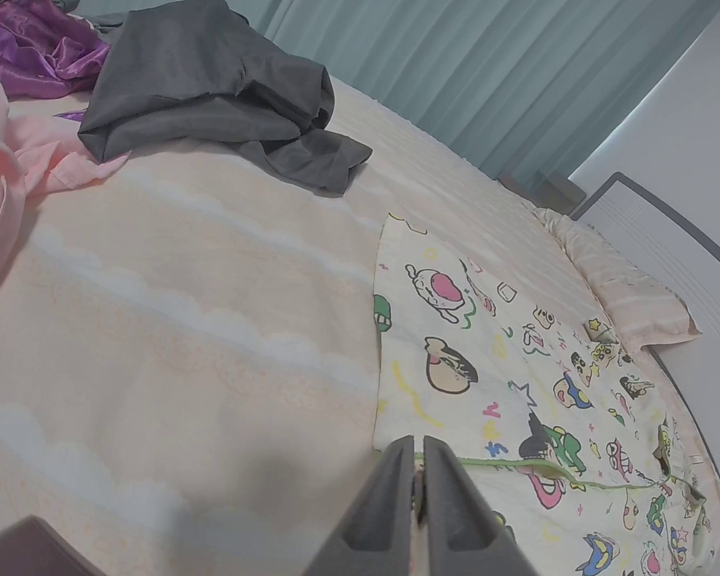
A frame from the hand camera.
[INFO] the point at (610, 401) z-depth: 24.4 cm
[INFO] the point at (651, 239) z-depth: 73.6 cm
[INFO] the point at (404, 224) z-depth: 24.5 cm
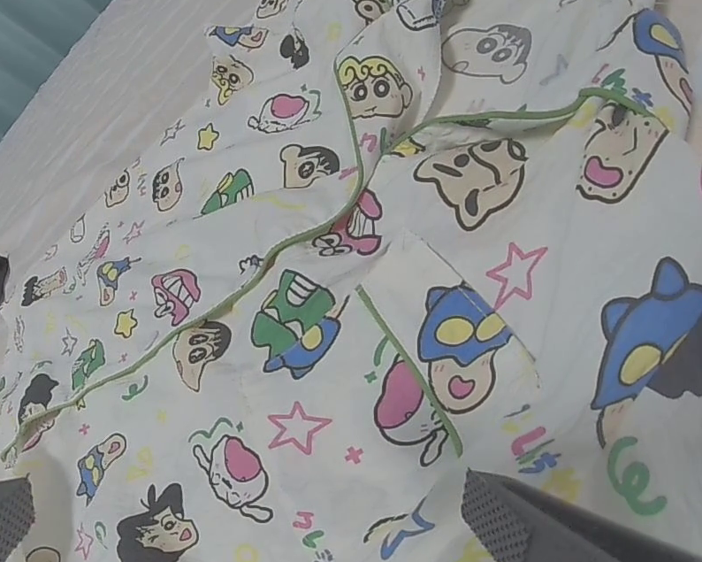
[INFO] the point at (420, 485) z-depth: 16.0 cm
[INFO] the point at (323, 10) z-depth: 25.8 cm
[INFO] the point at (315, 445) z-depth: 18.7 cm
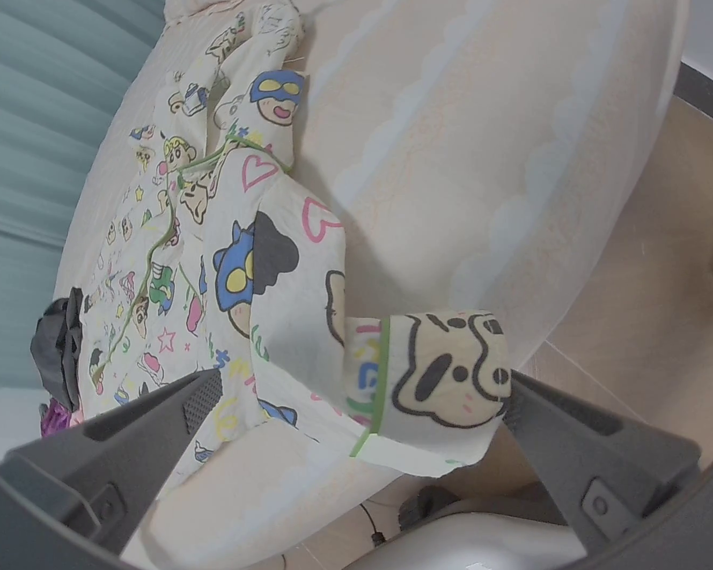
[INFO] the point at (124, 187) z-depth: 38.4 cm
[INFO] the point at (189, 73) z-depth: 20.9 cm
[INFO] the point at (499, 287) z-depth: 11.1 cm
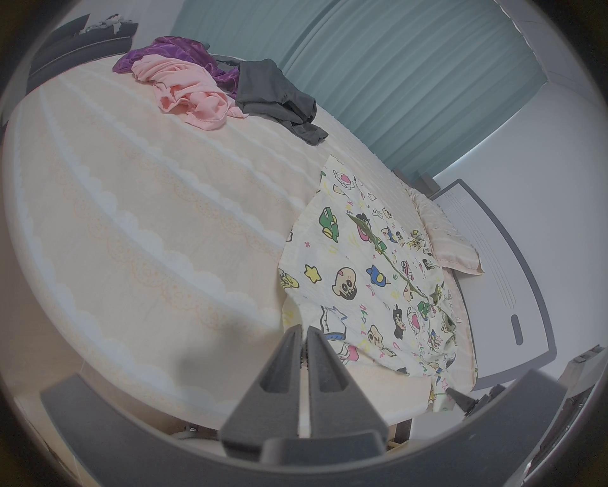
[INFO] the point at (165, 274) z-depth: 9.6 cm
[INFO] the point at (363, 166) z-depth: 59.3 cm
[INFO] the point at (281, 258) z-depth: 16.3 cm
